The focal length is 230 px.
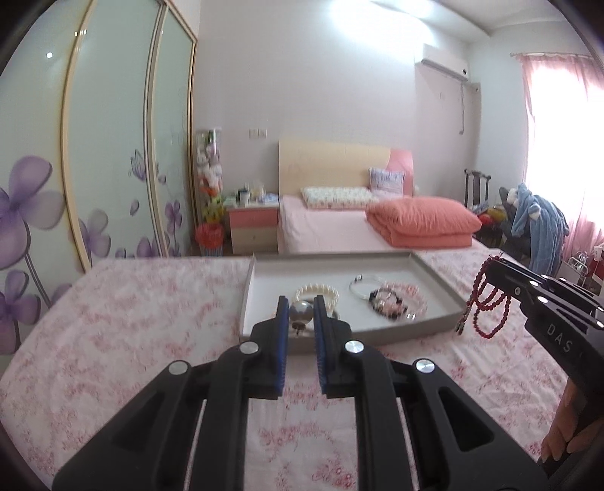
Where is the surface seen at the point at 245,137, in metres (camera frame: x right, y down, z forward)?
(-0.549, -1.062, 2.047)

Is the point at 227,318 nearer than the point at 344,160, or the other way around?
the point at 227,318

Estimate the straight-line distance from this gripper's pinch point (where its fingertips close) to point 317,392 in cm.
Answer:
14.0

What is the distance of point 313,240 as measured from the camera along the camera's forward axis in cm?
136.1

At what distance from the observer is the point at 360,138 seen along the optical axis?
7.202 ft

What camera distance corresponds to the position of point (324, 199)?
6.229 feet

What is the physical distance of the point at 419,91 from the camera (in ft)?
6.621

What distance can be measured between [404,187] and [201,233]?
211.5 cm

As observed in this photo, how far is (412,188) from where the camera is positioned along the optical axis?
234.6 cm

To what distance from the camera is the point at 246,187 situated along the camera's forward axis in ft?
7.332

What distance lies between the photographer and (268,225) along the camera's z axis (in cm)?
204.1

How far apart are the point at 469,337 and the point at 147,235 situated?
1627 mm

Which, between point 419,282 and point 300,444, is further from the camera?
point 419,282

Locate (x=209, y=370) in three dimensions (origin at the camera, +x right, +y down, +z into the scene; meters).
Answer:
(-0.032, 0.043, 0.067)

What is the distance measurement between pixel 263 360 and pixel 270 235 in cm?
202.8

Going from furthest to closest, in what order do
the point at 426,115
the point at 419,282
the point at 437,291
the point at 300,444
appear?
1. the point at 426,115
2. the point at 419,282
3. the point at 437,291
4. the point at 300,444

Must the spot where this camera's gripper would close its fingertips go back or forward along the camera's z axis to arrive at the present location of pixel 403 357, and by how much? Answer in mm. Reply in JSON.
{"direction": "forward", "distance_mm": 114}

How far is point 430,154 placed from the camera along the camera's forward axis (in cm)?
234.5

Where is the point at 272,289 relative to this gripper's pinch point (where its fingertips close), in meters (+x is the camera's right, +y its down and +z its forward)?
(-0.048, 0.036, 0.248)

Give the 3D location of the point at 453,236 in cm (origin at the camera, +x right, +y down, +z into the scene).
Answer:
(96.5, -6.5, 124.8)

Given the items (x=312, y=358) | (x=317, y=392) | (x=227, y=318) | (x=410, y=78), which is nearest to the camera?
(x=317, y=392)

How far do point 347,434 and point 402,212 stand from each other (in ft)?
4.206

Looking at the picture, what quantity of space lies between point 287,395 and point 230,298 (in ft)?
0.636

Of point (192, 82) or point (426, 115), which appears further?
point (426, 115)

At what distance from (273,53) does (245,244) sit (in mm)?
1966

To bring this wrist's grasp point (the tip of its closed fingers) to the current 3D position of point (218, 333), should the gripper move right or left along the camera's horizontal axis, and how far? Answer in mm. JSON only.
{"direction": "left", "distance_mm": 110}

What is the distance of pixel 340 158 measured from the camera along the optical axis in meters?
2.184
